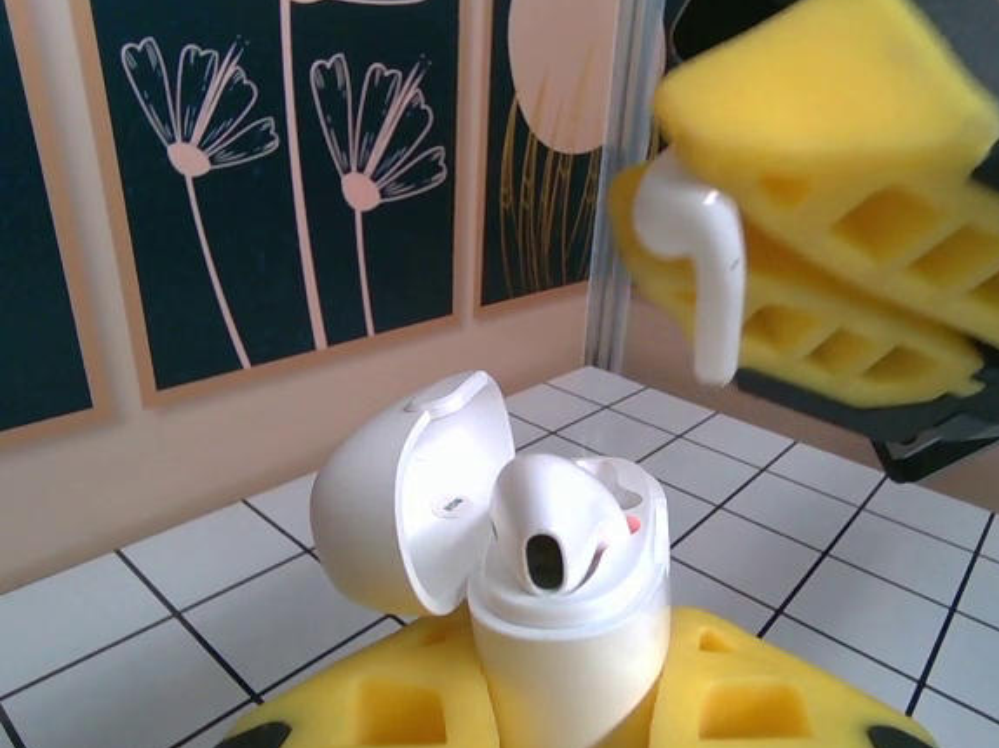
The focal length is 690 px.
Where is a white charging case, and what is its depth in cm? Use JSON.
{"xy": [566, 649], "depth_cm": 6.6}
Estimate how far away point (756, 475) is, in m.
0.696
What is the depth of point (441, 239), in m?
0.692
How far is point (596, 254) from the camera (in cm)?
91.0
